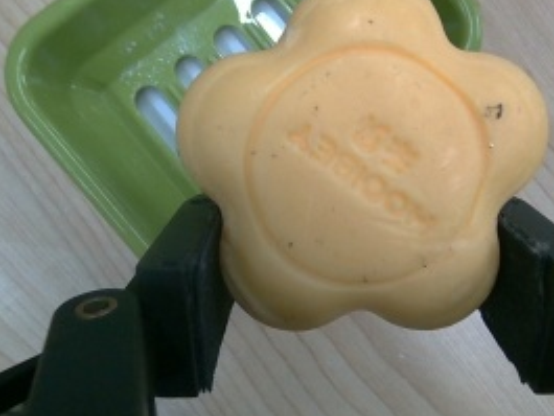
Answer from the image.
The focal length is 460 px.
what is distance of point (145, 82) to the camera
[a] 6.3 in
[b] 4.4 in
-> a
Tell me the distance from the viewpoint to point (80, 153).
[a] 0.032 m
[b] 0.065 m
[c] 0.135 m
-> c
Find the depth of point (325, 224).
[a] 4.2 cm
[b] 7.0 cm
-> b
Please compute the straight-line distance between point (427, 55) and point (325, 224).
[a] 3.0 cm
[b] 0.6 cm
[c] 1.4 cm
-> a
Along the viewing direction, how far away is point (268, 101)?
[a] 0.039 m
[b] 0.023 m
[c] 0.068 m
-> c
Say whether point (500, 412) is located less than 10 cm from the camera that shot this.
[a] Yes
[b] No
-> b
